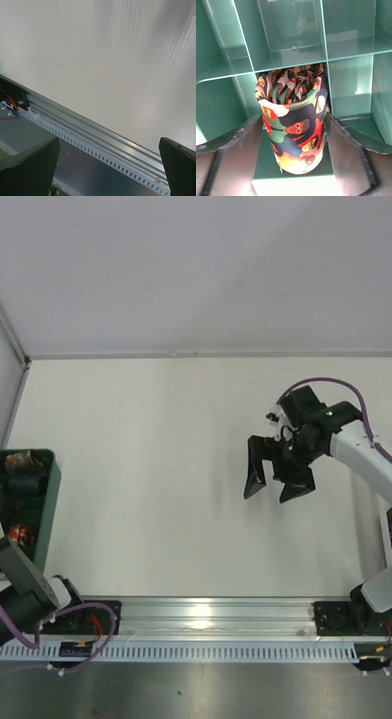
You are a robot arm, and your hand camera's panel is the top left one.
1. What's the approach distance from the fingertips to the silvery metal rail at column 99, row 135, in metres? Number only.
0.122
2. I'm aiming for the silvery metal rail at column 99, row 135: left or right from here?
left
